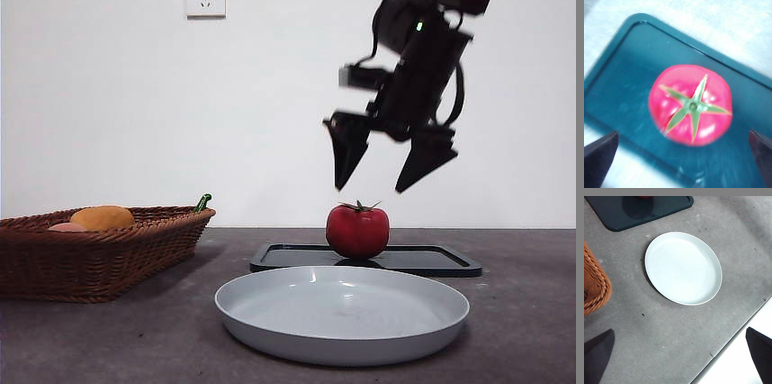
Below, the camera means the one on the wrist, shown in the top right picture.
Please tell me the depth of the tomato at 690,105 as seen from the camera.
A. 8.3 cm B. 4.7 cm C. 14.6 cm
C. 14.6 cm
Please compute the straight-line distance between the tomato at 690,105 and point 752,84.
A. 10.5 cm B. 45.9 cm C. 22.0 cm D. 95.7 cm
A. 10.5 cm
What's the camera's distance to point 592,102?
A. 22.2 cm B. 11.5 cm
A. 22.2 cm
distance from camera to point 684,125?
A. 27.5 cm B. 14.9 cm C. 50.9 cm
B. 14.9 cm
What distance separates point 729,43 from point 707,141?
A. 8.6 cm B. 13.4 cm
B. 13.4 cm
